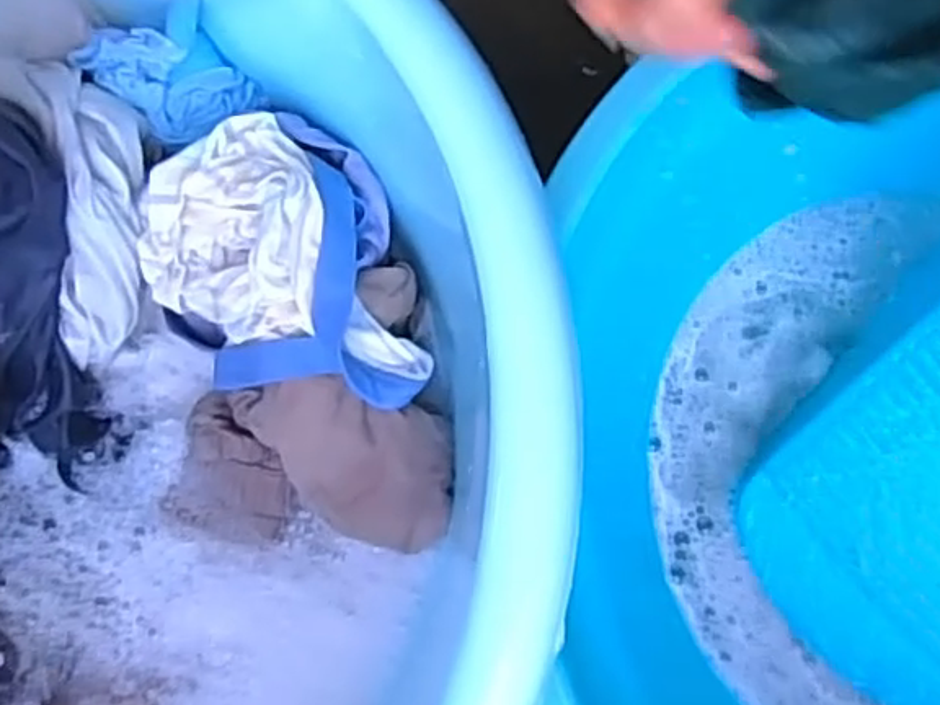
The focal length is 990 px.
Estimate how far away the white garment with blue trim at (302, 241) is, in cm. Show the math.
Opposite edges: (263, 110), (263, 386)
Physical span: about 13.8 cm
Span in the image = 386 - 110 = 276 px
Distance from the camera = focal length * physical span / span in the image = 990 * 13.8 / 276 = 49.5 cm
